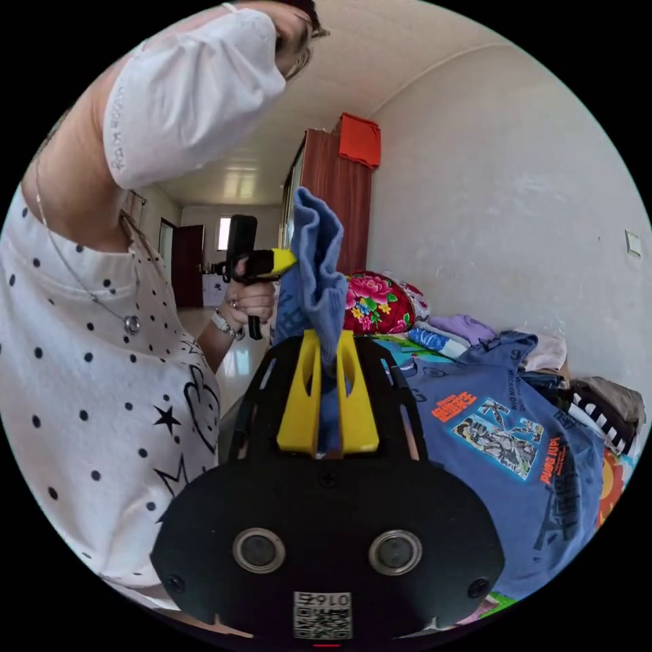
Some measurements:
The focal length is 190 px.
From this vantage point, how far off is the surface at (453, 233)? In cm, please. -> 85.9
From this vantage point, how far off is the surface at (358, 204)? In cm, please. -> 142.3
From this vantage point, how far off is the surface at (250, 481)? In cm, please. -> 4.2
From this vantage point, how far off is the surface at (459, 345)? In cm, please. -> 63.5
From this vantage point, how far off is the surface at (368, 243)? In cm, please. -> 158.7
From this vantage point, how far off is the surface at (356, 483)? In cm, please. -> 4.3
